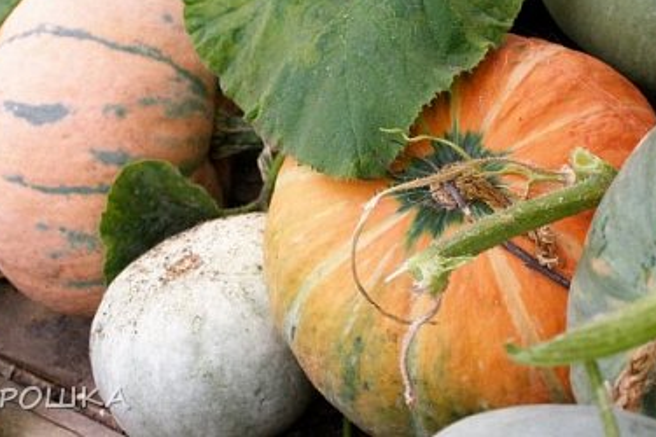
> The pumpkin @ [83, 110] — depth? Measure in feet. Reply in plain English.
Around 5.5 feet.
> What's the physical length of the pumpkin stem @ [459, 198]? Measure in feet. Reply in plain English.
close to 0.6 feet
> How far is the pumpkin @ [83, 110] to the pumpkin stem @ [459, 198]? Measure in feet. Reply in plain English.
Just about 1.3 feet.
